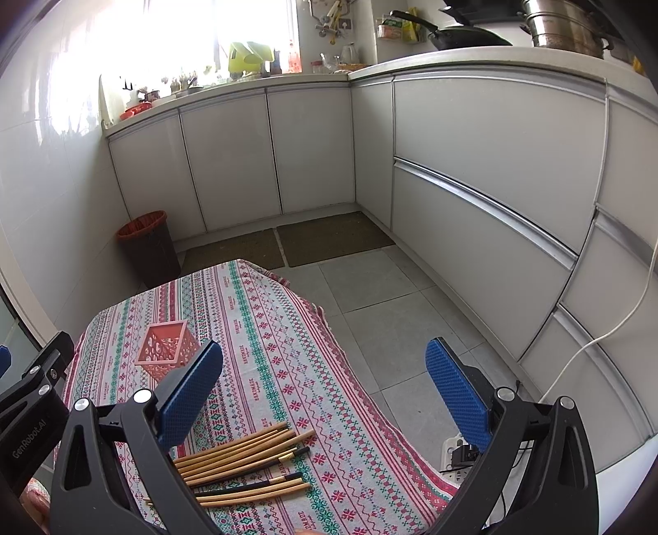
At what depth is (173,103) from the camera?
0.79 metres

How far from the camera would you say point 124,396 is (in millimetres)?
307

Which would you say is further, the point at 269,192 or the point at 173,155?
the point at 269,192

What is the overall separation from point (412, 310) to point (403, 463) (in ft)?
1.99

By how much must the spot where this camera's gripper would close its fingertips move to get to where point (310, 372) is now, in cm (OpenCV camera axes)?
(-2.3, 11.6, 23.4)

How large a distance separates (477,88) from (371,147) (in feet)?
2.13

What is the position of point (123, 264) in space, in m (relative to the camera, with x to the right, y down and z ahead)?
(-0.929, -0.034, 0.897)

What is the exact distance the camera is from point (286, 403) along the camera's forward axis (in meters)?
0.32

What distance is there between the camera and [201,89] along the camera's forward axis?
107.2 cm

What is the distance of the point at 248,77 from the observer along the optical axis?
1168mm

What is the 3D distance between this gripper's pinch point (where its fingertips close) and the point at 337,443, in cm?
23.0

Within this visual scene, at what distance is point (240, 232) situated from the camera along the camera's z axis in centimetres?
128.5

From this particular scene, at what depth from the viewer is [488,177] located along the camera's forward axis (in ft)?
1.57

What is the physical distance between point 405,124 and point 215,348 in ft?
2.88

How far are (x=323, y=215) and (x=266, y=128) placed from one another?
56.5 cm

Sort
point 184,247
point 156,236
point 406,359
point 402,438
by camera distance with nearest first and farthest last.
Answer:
point 402,438 < point 406,359 < point 156,236 < point 184,247

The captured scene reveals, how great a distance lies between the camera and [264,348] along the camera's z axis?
1.330ft

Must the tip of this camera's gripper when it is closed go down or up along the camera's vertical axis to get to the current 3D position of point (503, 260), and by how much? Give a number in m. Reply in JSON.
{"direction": "up", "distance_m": 0.065}

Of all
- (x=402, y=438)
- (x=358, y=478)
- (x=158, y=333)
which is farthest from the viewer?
(x=158, y=333)

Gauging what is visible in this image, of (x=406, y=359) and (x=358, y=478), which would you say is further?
(x=406, y=359)

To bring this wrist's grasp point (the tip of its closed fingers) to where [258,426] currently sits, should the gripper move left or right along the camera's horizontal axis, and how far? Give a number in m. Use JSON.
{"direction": "left", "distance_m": 0.093}

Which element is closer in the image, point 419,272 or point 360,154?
point 419,272

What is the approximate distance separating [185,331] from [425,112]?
80.9cm

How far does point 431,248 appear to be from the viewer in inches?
31.78

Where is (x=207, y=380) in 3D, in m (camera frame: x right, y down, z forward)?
(-0.049, 0.045, 0.091)

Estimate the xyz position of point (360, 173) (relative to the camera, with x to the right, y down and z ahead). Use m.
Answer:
(0.179, -0.499, 1.213)

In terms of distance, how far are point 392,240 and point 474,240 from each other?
0.58m
